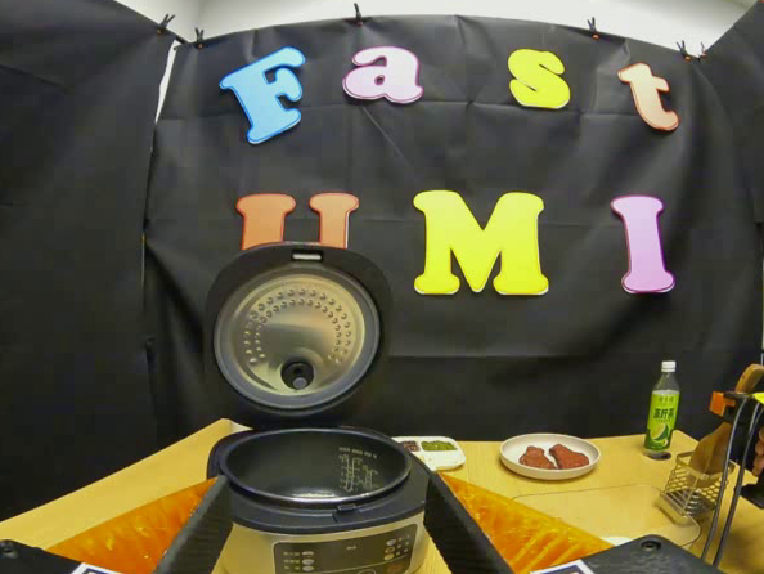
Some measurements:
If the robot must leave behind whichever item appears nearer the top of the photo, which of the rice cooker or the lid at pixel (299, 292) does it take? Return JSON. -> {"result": "the rice cooker"}
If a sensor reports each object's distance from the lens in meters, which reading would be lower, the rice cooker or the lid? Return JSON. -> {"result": "the rice cooker"}
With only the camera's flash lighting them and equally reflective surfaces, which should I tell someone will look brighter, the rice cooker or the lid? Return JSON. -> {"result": "the rice cooker"}
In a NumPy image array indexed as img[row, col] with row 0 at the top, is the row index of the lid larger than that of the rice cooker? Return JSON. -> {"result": "no"}
